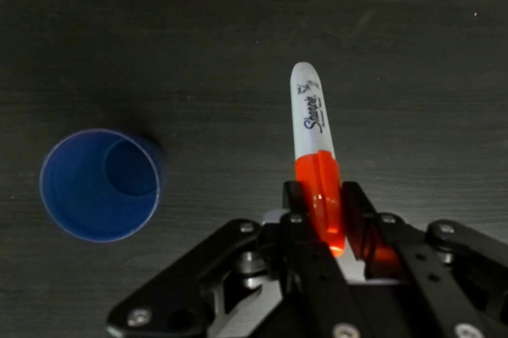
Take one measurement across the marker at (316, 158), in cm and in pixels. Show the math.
Physical size ≈ 2.0 cm
Endpoints: (295, 161), (334, 157)
Size in the image = sqrt((334 - 295)^2 + (161 - 157)^2) = 39 px
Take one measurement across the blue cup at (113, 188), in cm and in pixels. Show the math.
Physical size ≈ 9.2 cm
Endpoints: (40, 173), (158, 197)
Size in the image = sqrt((158 - 40)^2 + (197 - 173)^2) = 120 px
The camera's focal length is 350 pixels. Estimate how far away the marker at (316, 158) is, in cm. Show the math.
Distance = focal length * physical size / size in the image = 350 * 2.0 / 39 = 17.9 cm
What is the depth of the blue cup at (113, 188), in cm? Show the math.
Distance = focal length * physical size / size in the image = 350 * 9.2 / 120 = 26.8 cm
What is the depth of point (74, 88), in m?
0.292
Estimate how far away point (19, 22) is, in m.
0.280
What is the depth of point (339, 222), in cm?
15.7
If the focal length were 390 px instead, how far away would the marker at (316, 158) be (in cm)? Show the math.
Distance = focal length * physical size / size in the image = 390 * 2.0 / 39 = 20.0 cm
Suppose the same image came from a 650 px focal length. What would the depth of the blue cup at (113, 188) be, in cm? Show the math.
Distance = focal length * physical size / size in the image = 650 * 9.2 / 120 = 49.8 cm
